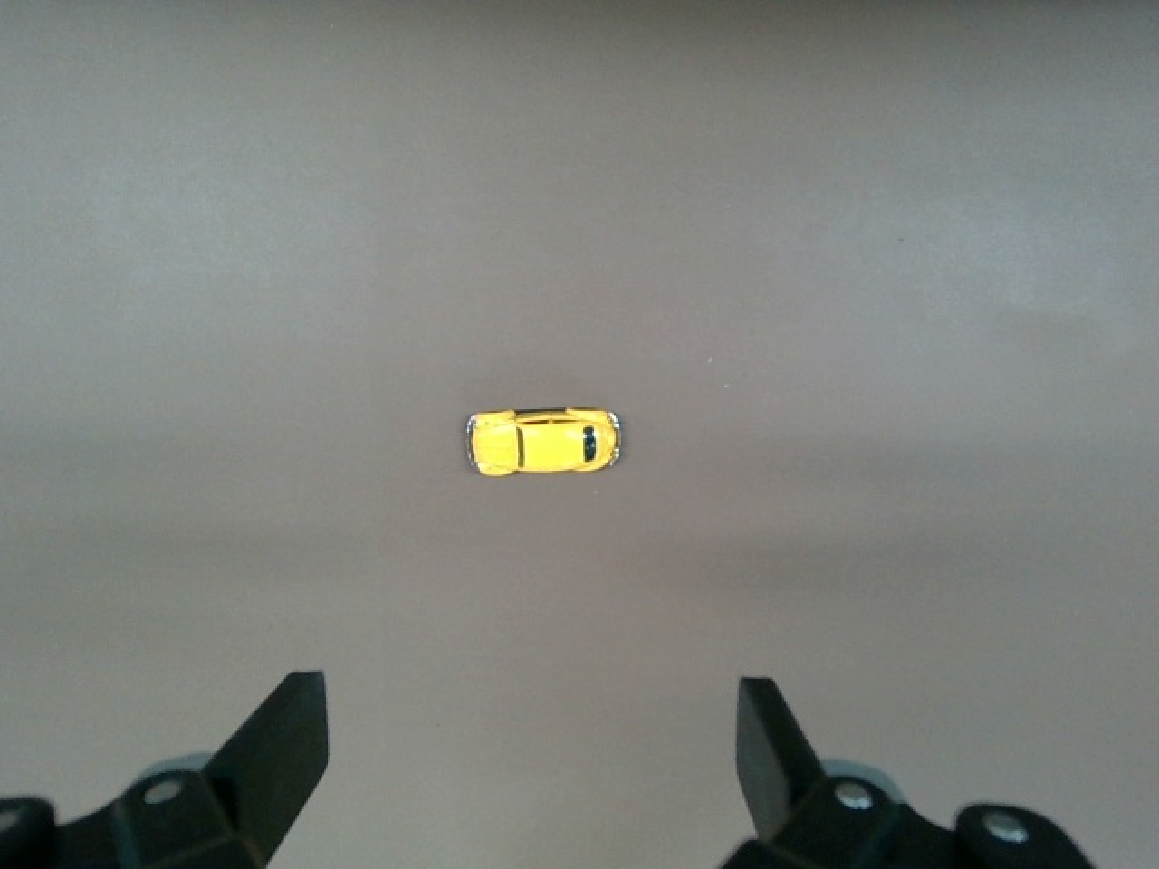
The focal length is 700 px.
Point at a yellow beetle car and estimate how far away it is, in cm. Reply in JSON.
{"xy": [562, 439], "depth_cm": 49.7}
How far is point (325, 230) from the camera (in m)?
0.500
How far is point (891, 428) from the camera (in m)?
0.538
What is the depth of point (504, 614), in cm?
55.7
